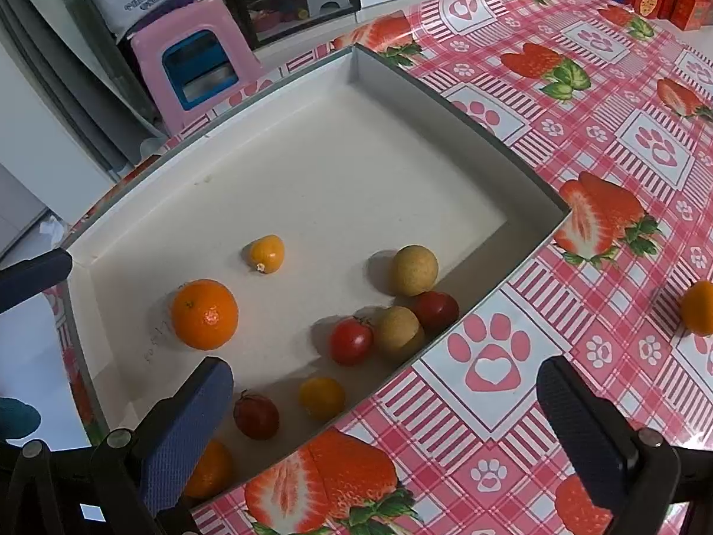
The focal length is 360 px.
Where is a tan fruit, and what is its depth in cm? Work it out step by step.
Location: (414, 273)
Edge pixels: (414, 245), (414, 295)
Apparent span = 295 - 245 = 50 px
Physical span ≈ 2.6 cm
Distance from the camera = focal length · physical span / apparent span = 360 · 2.6 / 50 = 18.7 cm
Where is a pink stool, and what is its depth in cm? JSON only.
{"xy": [193, 54], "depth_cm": 98.1}
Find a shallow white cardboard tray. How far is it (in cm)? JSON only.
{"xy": [351, 161], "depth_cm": 24.6}
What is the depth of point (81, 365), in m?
0.160
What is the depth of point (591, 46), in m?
0.314
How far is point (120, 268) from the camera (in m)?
0.222
